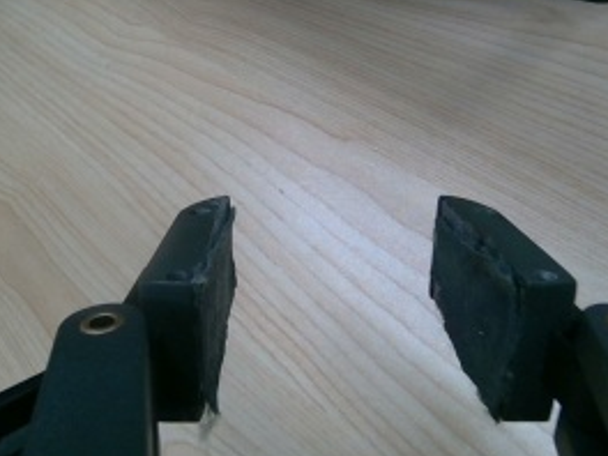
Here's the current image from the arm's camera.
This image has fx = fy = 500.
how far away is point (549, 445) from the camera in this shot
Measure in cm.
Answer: 14 cm
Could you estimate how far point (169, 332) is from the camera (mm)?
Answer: 73 mm
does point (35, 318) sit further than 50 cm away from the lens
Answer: no
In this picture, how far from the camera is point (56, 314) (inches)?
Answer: 8 in
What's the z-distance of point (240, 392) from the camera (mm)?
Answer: 171 mm
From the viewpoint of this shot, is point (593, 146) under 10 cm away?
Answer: no
